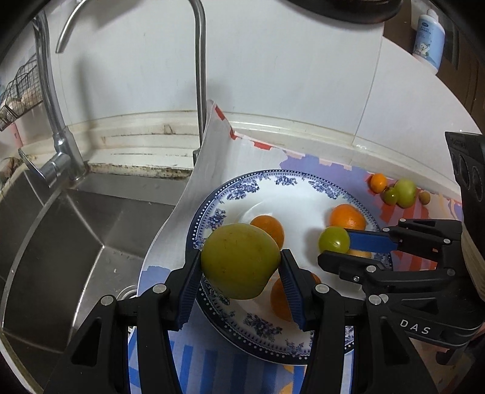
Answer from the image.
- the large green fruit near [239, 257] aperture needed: 43 millimetres
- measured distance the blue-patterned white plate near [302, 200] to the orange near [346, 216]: 64 millimetres
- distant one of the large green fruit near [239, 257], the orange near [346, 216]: the orange
